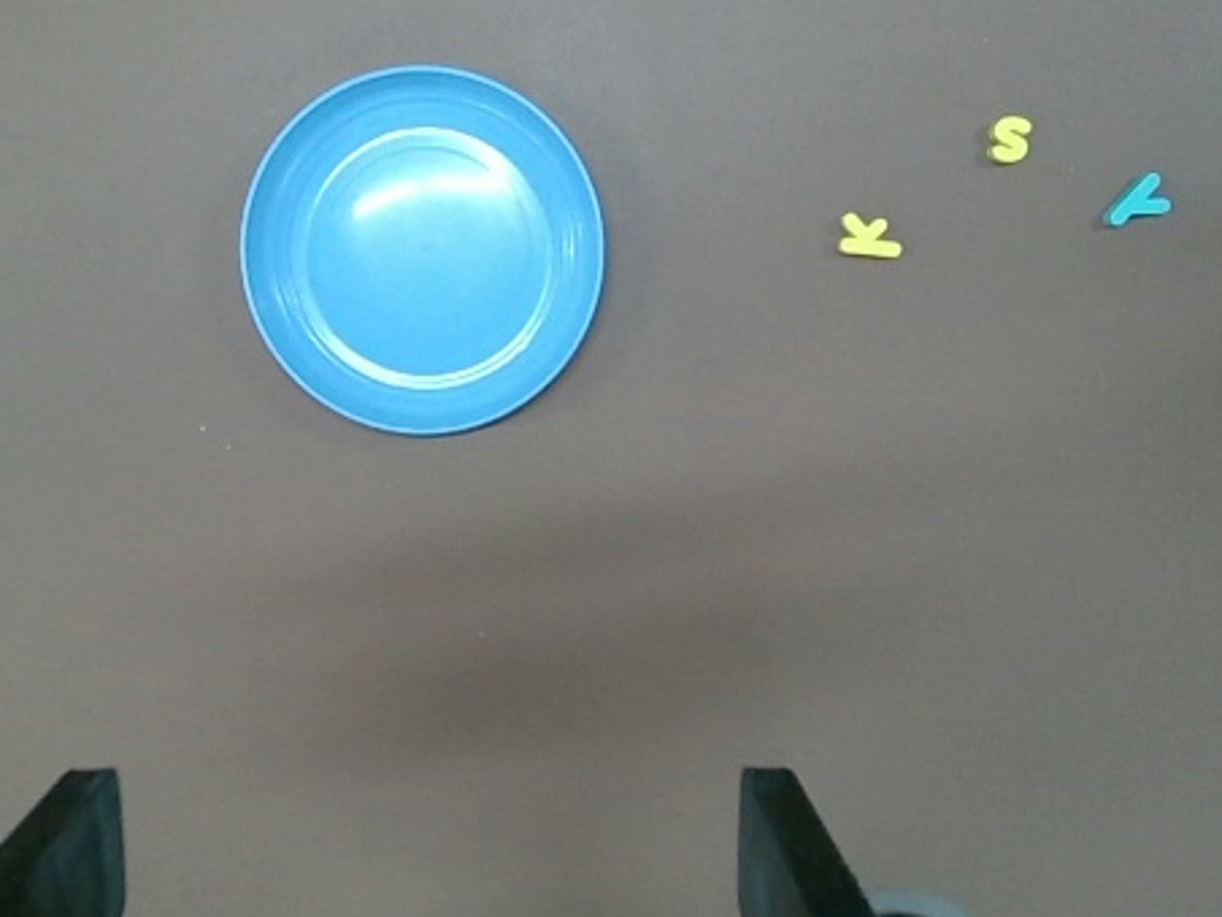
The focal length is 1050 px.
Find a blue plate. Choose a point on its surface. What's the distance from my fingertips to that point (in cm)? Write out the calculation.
Where the fingertips would meet: pixel (434, 792), depth ≈ 16.4 cm
Blue plate: pixel (423, 242), depth ≈ 58.2 cm
Ahead = object depth − fingertip depth = 58.2 − 16.4 = 41.8 cm
Right of the fingertips ≈ -3.3 cm
Down from the fingertips ≈ -14.7 cm
Straight-line distance = √(ahead² + right² + down²) = √(41.8² + (-3.3)² + (-14.7)²) = 44.4 cm
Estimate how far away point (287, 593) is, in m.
0.616
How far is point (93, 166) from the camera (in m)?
0.591
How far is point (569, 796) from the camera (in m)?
0.625
